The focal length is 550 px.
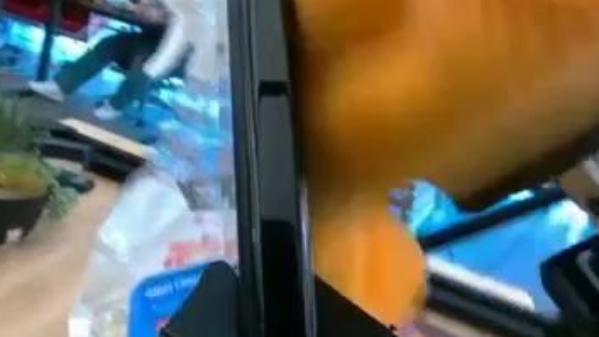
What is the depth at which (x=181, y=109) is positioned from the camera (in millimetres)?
360

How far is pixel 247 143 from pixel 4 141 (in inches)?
19.67

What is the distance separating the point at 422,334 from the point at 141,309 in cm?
31.2

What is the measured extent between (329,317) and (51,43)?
426.5cm

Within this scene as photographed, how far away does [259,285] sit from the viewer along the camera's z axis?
0.251 ft

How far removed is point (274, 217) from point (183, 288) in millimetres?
328

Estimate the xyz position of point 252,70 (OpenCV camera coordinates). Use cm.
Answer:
(-0.7, -1.5, 8.6)

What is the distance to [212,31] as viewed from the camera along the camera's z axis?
0.33m

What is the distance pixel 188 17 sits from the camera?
318 millimetres

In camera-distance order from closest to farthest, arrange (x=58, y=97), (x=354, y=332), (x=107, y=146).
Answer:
(x=354, y=332) → (x=107, y=146) → (x=58, y=97)

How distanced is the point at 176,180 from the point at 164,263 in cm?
5.8

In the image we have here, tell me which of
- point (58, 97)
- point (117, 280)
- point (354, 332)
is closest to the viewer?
point (354, 332)

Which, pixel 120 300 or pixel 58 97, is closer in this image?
pixel 120 300

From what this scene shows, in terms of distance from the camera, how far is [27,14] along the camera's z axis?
12.521 ft

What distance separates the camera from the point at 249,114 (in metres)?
0.08

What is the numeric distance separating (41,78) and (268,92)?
13.948 ft

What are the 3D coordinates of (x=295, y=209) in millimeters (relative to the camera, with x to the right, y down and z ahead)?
(-1, 6, 81)

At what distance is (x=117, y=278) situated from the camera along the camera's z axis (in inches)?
13.96

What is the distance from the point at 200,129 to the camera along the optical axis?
0.36 metres

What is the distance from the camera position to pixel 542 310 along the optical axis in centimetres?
70.3

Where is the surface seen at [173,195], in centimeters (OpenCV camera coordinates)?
(-8.6, 1.8, 36.6)

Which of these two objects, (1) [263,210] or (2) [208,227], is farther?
(2) [208,227]
